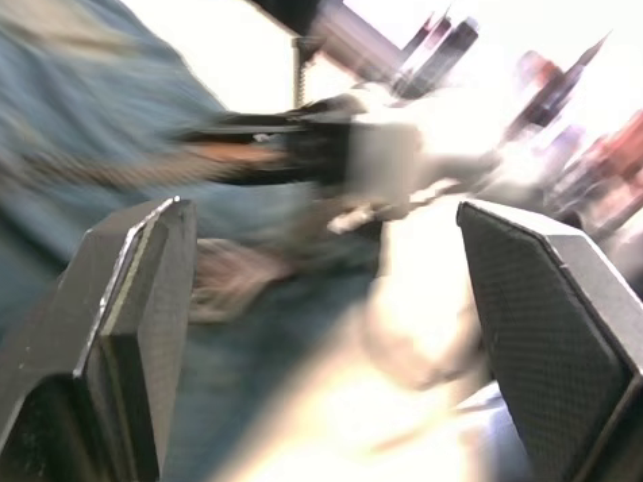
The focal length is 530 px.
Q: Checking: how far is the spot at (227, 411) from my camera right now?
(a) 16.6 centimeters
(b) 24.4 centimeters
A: (b)
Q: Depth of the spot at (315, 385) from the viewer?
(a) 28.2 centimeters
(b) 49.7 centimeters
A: (a)
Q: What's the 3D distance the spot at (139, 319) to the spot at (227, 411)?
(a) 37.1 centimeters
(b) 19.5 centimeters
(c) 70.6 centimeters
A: (b)
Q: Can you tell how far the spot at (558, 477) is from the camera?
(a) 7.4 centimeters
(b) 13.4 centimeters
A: (a)
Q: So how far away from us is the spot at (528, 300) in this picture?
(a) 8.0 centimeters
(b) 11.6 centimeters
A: (a)
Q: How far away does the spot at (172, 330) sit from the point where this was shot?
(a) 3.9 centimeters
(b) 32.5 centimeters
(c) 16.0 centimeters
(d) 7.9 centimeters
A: (d)
